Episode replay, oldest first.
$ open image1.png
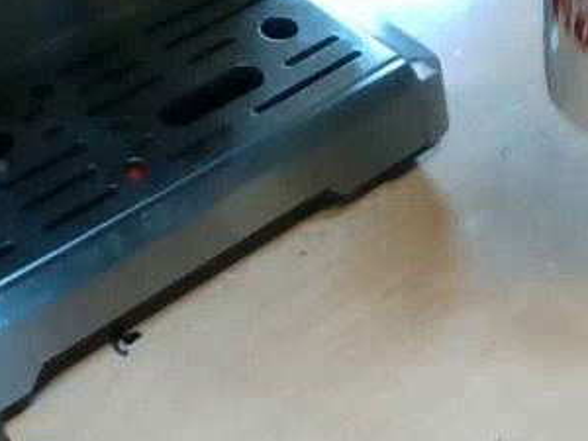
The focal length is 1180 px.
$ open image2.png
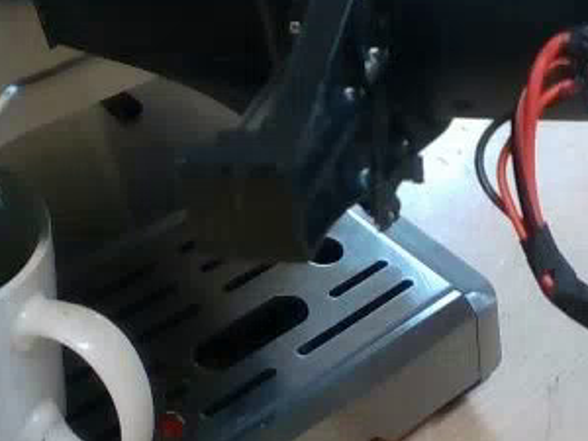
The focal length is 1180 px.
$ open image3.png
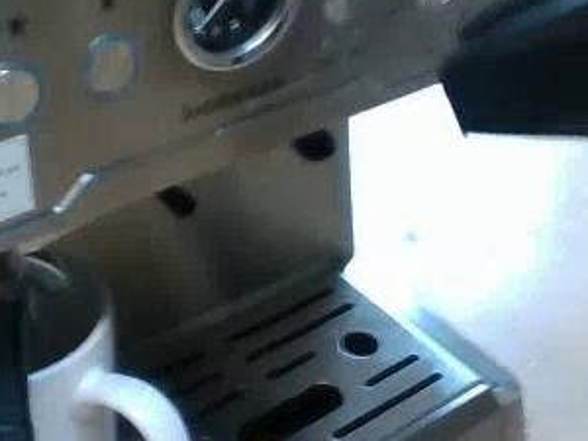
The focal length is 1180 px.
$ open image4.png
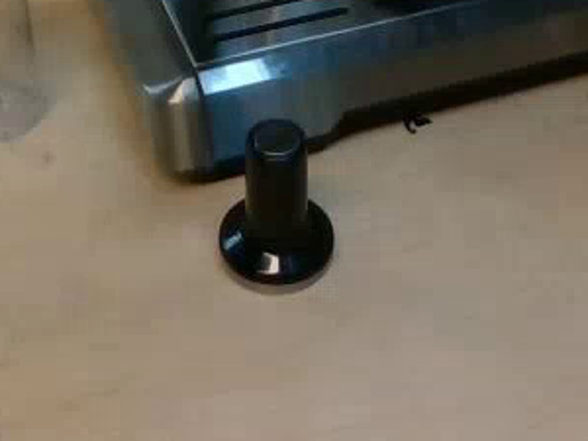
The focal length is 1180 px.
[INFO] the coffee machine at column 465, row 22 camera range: 53.9 centimeters
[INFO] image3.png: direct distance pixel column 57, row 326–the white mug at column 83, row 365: 1.7 centimeters
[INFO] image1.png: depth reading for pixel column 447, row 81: 63.0 centimeters
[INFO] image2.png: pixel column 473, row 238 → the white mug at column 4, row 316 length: 31.5 centimeters
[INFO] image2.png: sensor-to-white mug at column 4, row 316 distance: 36.4 centimeters
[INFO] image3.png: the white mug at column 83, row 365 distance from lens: 41.0 centimeters
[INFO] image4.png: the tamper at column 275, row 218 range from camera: 48.3 centimeters
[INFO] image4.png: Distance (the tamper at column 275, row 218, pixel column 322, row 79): 7.5 centimeters
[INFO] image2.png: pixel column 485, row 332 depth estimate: 51.3 centimeters
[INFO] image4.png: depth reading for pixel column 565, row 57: 56.9 centimeters
